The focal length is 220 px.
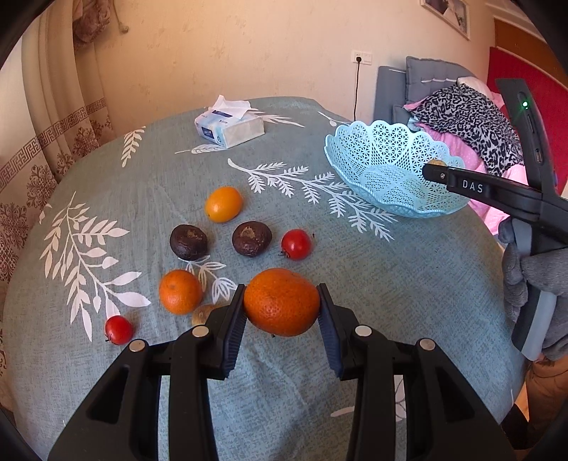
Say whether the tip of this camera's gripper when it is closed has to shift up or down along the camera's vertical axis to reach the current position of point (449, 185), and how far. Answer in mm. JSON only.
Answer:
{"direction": "up", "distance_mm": 72}

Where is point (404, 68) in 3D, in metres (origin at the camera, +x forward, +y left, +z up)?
(1.146, -0.969, 1.308)

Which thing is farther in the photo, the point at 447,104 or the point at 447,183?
the point at 447,104

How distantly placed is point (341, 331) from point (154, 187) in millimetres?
337

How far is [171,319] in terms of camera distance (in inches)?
6.65

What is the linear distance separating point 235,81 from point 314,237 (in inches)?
43.84

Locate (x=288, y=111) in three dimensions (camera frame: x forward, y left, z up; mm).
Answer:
(497, -17, 313)

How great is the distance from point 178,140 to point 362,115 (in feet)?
4.699

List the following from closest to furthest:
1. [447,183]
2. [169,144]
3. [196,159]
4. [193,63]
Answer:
[447,183] → [196,159] → [169,144] → [193,63]

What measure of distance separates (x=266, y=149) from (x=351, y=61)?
1.290 m

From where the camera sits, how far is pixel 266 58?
89.7 cm

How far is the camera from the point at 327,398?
0.123 metres

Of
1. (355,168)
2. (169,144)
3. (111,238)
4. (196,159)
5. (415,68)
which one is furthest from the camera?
(415,68)

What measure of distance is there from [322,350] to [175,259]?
17.1 cm

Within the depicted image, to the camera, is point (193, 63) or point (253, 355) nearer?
point (253, 355)

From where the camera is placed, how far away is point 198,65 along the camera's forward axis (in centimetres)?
79.4

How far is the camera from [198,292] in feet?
0.560

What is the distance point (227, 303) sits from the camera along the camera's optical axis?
18.3 centimetres

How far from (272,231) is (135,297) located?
16.6 cm

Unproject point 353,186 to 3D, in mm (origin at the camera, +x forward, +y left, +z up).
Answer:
(221, -76, 51)

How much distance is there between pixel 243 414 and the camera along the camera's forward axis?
11.6 centimetres

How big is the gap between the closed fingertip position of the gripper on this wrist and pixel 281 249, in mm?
94

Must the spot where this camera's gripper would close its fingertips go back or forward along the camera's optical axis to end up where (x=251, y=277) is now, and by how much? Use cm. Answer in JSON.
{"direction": "forward", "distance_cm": 7.1}

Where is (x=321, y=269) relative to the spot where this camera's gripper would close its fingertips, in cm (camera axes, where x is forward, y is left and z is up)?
(7.3, -3.8, 0.2)

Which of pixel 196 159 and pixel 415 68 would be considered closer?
pixel 196 159

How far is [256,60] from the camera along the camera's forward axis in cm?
88.7

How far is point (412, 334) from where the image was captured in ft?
0.491
